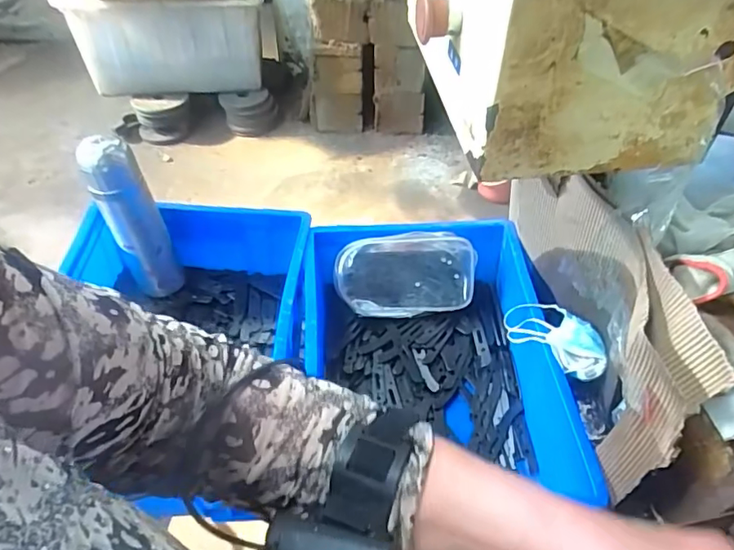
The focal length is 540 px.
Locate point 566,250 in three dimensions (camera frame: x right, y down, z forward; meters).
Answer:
(0.240, -0.029, 0.633)

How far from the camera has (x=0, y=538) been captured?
0.16m

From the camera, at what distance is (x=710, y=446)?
47.3 centimetres

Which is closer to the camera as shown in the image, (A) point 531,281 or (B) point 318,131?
(A) point 531,281

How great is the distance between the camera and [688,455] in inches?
19.45

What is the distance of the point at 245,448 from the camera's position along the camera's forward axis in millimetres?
297

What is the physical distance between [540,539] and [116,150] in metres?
0.63

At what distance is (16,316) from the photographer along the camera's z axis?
0.654 feet

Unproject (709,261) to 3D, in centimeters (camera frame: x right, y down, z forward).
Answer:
(30.3, -1.2, 45.5)

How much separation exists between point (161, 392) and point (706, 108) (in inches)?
16.62

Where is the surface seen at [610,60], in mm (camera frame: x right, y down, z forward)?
(166, -146, 356)

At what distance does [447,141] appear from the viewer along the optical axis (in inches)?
88.76

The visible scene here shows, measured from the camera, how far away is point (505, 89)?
366mm

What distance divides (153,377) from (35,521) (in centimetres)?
9.4

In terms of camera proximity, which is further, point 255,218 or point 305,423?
point 255,218

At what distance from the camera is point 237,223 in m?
0.82

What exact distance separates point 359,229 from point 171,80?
5.349ft

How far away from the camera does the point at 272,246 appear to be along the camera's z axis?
2.766ft

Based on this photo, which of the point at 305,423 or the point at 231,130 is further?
the point at 231,130

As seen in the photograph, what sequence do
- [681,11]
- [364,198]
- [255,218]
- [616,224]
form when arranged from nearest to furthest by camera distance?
[681,11], [616,224], [255,218], [364,198]

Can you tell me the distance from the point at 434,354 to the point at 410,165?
1.54 m

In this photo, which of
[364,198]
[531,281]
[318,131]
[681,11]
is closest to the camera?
[681,11]

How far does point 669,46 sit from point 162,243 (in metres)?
0.64
